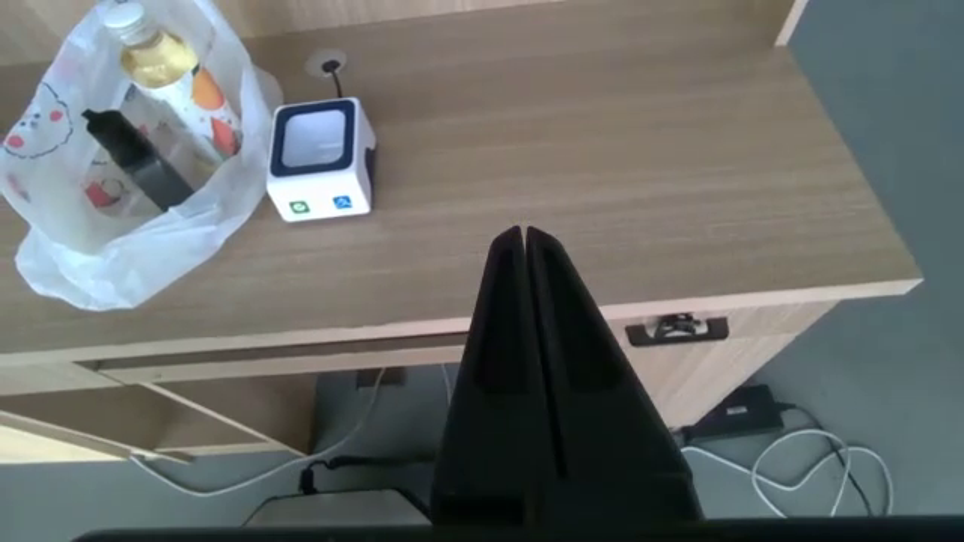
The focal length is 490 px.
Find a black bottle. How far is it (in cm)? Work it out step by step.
Location: (128, 145)
Edge pixels: (122, 167), (150, 142)
Span in the image = sqrt((150 - 122)**2 + (167 - 142)**2) = 38 px
True span ~ 3.4 cm
Distance from the camera = focal length * true span / span in the image = 490 * 3.4 / 38 = 43.8 cm
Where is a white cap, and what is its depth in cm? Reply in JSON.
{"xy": [139, 30], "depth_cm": 44.5}
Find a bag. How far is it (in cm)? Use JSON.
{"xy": [101, 255], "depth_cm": 43.1}
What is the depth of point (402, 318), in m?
0.439
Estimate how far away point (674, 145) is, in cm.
52.3
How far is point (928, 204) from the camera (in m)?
1.278
